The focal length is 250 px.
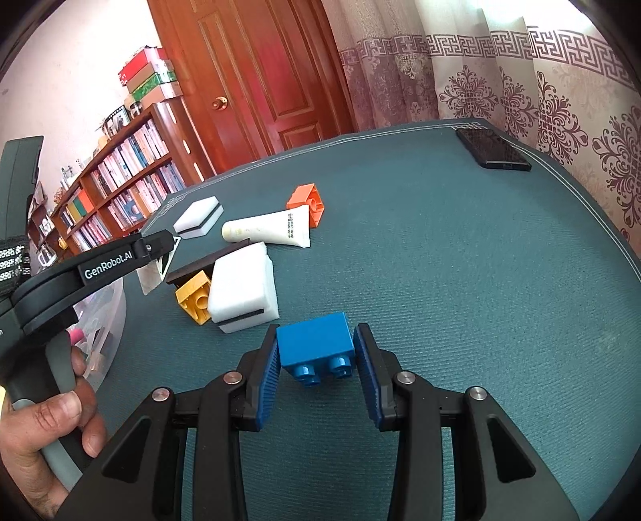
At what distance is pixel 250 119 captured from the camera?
0.963 m

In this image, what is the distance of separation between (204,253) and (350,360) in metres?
0.226

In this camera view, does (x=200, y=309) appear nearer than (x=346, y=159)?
Yes

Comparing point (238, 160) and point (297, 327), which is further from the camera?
point (238, 160)

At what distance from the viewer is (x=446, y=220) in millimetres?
188

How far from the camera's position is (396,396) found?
2.85 inches

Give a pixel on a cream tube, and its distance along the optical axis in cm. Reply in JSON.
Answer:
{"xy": [268, 230], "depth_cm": 22.3}

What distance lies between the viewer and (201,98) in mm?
879

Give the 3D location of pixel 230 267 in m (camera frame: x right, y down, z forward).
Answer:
(-0.067, 0.000, 0.184)

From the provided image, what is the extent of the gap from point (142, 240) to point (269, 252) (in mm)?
129

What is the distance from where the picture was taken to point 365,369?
90mm

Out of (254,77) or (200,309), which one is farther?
(254,77)

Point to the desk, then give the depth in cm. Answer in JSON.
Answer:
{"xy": [461, 256], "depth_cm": 15.7}

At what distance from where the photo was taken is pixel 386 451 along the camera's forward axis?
91 mm

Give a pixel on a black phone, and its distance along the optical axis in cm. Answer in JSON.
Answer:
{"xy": [494, 149], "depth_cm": 24.2}

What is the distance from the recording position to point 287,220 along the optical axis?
217mm

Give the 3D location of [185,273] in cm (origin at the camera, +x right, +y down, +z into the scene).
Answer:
(-11.9, 0.6, 20.1)

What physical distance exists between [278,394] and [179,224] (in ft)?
0.863

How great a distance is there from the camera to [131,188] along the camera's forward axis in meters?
1.053

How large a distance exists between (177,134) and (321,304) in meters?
1.153
